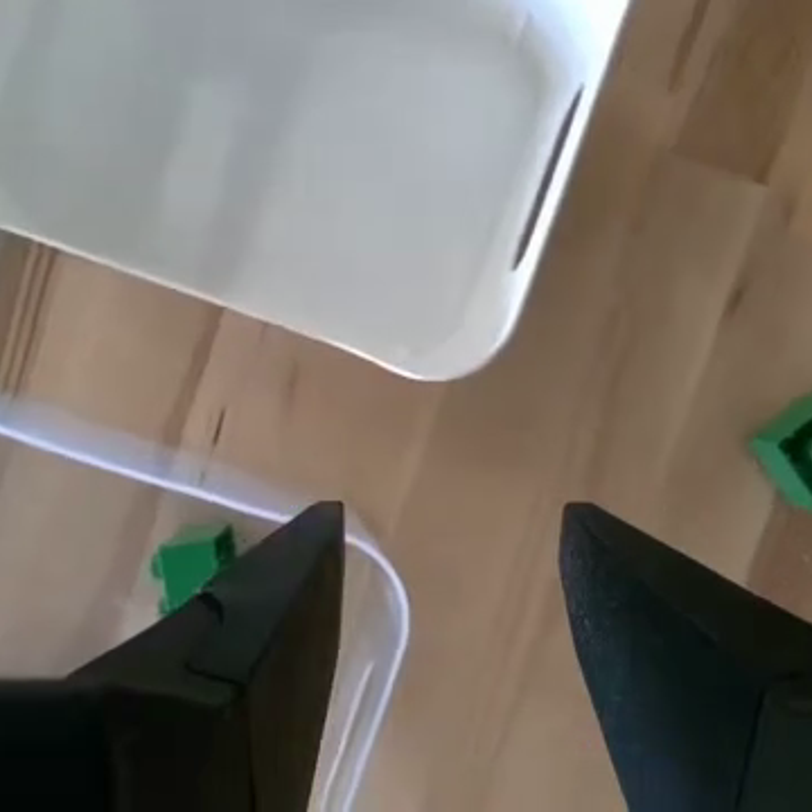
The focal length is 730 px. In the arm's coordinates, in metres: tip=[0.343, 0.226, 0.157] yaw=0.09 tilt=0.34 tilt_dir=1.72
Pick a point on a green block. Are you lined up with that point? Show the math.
Green block: at (197, 562)
Where the gripper would land: (434, 457)
Gap right in the image ≈ -0.081 m
Gap up in the image ≈ -0.033 m
Image right, in the arm's axes = (cos(yaw), sin(yaw)) = (cos(0.09), sin(0.09)) = (0.996, 0.090)
Image up, in the arm's axes = (-sin(yaw), cos(yaw)) = (-0.090, 0.996)
Move = gap right · image right + gap up · image up = -0.081 · (0.996, 0.090) + (-0.033) · (-0.090, 0.996) = (-0.078, -0.040) m
Goal = tip + move = (0.343, 0.226) + (-0.078, -0.040) = (0.265, 0.186) m
Distance to move = √((-0.078)² + (-0.040)²) = 0.088 m
Lined up (within 0.02 m)? 0.088 ≥ 0.02, so no
